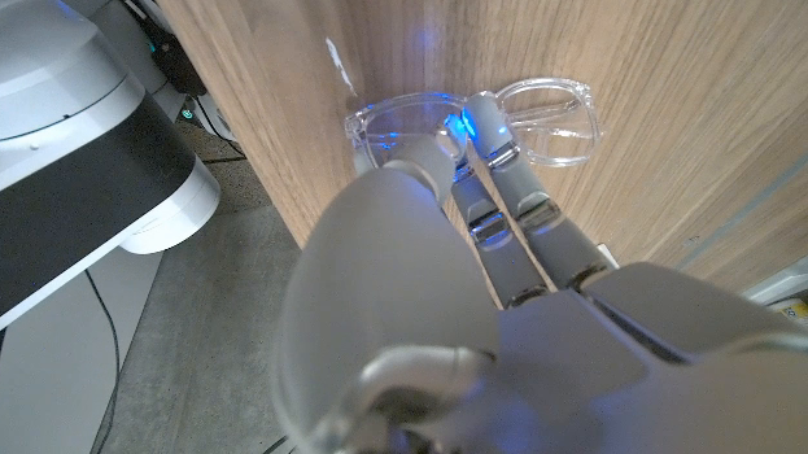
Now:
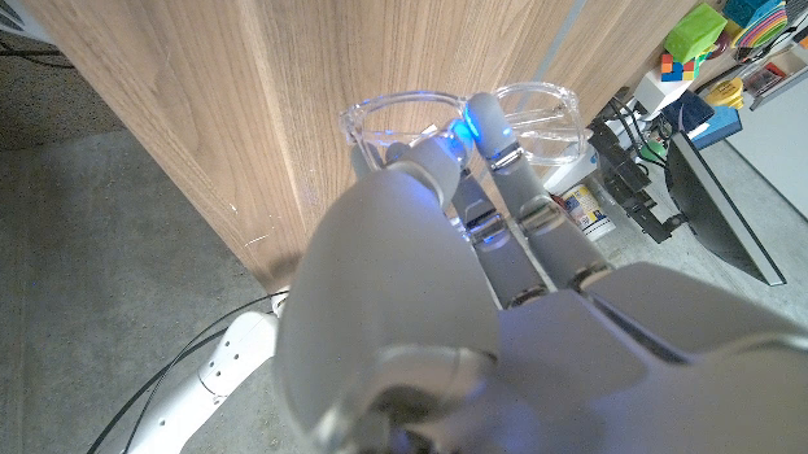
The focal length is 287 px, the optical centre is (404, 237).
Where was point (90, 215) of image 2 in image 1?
[253, 269]
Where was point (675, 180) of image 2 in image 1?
out of view
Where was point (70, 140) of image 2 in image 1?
[254, 209]
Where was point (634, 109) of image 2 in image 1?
out of view
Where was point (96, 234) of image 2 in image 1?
[254, 285]
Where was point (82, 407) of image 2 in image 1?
[213, 441]
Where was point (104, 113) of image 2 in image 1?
hidden
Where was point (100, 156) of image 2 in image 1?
[269, 222]
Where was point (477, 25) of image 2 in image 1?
[699, 144]
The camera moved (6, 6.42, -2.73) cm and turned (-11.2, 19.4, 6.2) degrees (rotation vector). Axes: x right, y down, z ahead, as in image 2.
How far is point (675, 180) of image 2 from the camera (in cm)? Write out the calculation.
Same point in image 1: out of view, so can't triangulate
Depth by eye ≈ 83.0 cm
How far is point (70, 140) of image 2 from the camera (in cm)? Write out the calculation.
Same point in image 1: (254, 209)
Lens distortion: small, but non-square pixels can throw off triangulation
Depth by eye ≈ 102.2 cm
